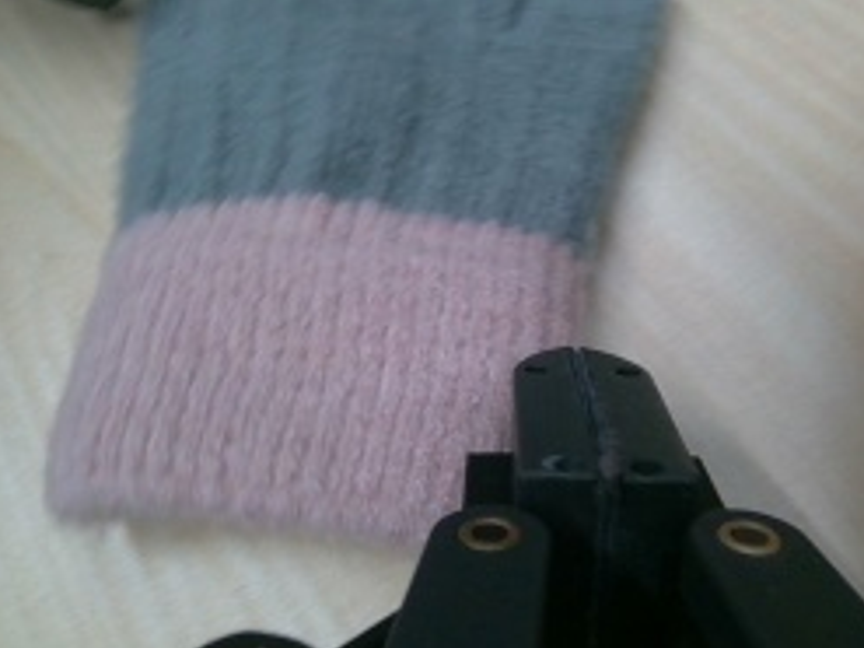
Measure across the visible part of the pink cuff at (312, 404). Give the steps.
True size ≈ 5.7 cm
Edge pixels: (304, 523), (328, 202)
Size in the image = √((328 − 304)² + (523 − 202)²) = 322 px
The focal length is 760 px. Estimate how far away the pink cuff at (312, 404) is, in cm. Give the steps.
Depth = focal length × true size ÷ size in the image = 760 × 5.7 ÷ 322 = 13.5 cm
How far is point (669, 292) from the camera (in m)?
0.13
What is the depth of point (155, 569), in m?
0.13
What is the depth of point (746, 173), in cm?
13.6
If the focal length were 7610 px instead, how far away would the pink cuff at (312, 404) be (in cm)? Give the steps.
Depth = focal length × true size ÷ size in the image = 7610 × 5.7 ÷ 322 = 134.7 cm
